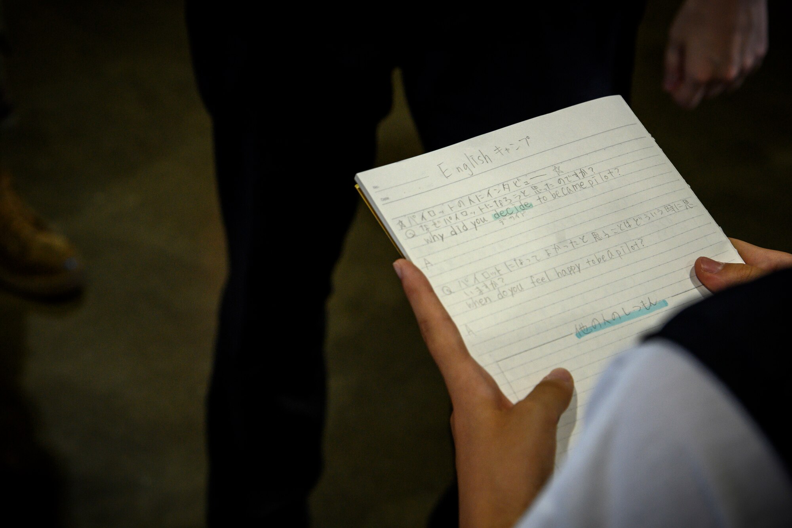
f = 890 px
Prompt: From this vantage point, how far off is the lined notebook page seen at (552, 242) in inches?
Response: 16.8 inches.

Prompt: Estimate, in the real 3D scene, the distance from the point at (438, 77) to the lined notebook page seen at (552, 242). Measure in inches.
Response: 6.1 inches.

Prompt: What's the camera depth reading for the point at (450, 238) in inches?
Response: 16.7 inches.

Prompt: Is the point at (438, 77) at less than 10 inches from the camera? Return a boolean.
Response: False

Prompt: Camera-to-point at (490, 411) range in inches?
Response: 15.0 inches.

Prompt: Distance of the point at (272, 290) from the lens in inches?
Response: 23.7 inches.

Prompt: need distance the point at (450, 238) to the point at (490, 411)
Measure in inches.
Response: 3.4 inches.

